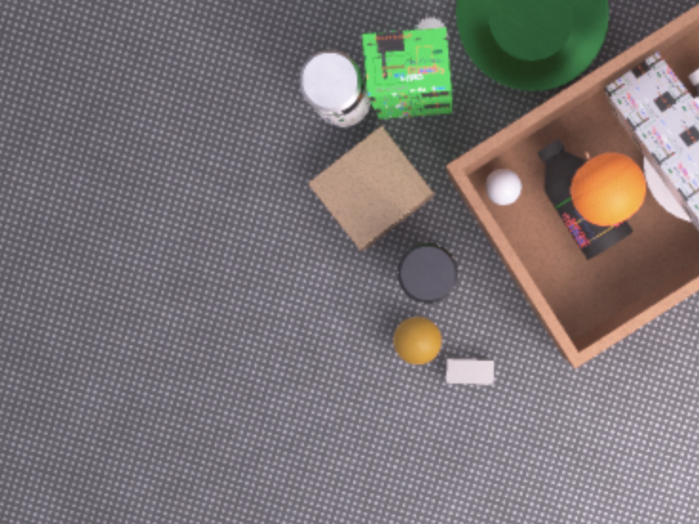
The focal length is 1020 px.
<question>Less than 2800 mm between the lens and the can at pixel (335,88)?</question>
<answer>yes</answer>
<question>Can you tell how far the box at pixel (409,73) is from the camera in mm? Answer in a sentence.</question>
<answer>In camera coordinates, the box at pixel (409,73) has a depth of 1067 mm.</answer>
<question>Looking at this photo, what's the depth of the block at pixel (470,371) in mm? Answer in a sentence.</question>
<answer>By my estimate, the block at pixel (470,371) is 1196 mm from the camera.</answer>
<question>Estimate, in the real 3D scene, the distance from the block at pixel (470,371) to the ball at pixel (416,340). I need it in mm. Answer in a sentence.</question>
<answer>Going straight from the block at pixel (470,371) to the ball at pixel (416,340) covers 81 mm.</answer>
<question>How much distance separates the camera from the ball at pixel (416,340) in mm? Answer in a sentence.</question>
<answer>In camera coordinates, the ball at pixel (416,340) has a depth of 1167 mm.</answer>
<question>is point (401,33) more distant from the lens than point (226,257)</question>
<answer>no</answer>
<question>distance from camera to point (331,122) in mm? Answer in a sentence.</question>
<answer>The scene depth at point (331,122) is 1205 mm.</answer>
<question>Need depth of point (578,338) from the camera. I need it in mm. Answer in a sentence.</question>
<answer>The distance between the lens and point (578,338) is 1193 mm.</answer>
